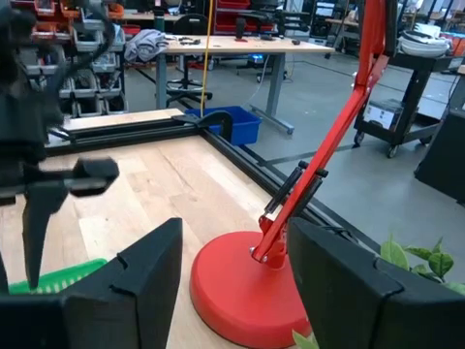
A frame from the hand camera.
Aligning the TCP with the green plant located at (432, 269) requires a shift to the right.
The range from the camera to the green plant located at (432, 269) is 0.209 metres.
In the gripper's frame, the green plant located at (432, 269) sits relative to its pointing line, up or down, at 0.077 metres down.
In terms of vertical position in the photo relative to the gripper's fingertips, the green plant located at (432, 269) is further down.
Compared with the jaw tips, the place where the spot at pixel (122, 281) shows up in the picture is lower.
